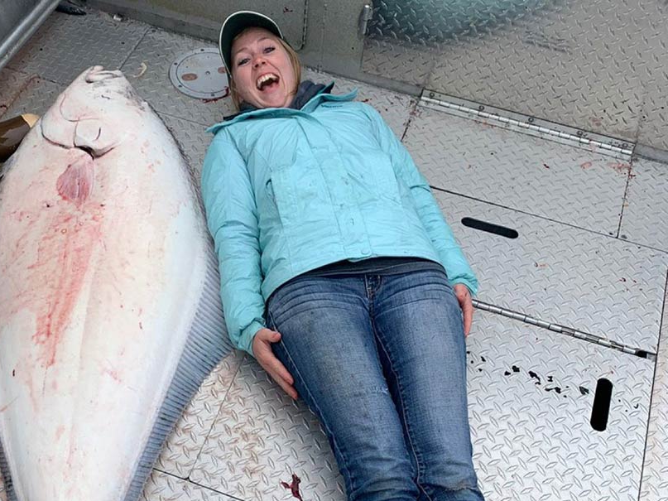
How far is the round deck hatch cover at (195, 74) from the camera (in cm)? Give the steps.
Endpoints: (168, 74), (226, 74)
Actual size ~ 22.2 cm
Size in the image = 226 - 168 = 58 px
Focal length ~ 740 px
Depth = focal length * actual size / size in the image = 740 * 22.2 / 58 = 283.2 cm
